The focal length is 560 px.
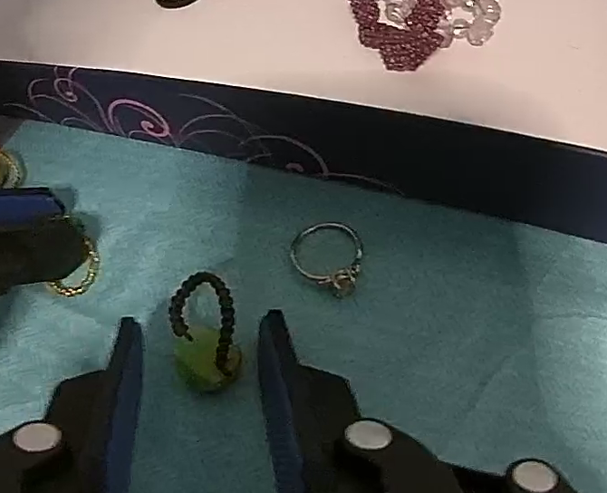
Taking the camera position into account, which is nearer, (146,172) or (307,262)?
(307,262)

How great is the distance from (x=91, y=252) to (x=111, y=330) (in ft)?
0.088

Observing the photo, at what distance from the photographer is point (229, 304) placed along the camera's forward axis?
0.120m

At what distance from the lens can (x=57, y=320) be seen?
0.461 feet

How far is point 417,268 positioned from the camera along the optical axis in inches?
5.42

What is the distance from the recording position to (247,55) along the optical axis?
191 millimetres

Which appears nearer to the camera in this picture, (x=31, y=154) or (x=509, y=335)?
(x=509, y=335)

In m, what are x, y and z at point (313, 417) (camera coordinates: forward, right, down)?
(0.089, 0.002, 0.028)

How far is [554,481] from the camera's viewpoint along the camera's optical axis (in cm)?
7.3

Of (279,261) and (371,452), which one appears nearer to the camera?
(371,452)

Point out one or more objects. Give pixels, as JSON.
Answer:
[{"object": "green-bead ring", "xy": [204, 341]}]

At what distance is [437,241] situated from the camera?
0.141 m

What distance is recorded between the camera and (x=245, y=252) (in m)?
0.146

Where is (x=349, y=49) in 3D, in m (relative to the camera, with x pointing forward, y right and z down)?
(0.186, 0.018, -0.068)

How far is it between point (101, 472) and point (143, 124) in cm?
12.0

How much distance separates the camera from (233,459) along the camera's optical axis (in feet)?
0.382

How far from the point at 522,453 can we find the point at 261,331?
64mm
